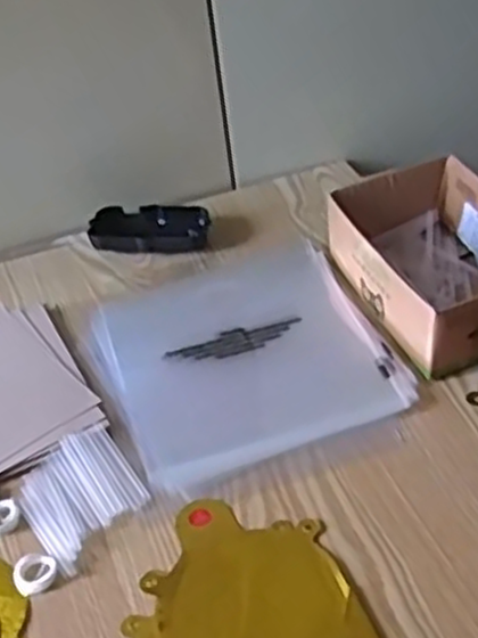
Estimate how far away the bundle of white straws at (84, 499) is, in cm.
59.4
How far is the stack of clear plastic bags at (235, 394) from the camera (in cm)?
70.0
